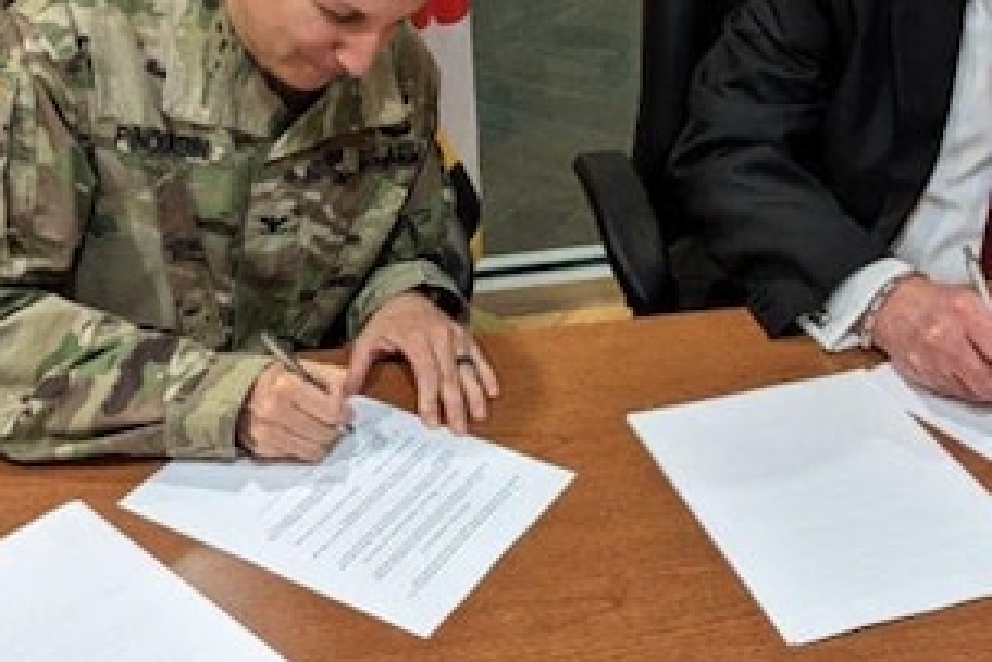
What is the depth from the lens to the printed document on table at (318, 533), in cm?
122.4
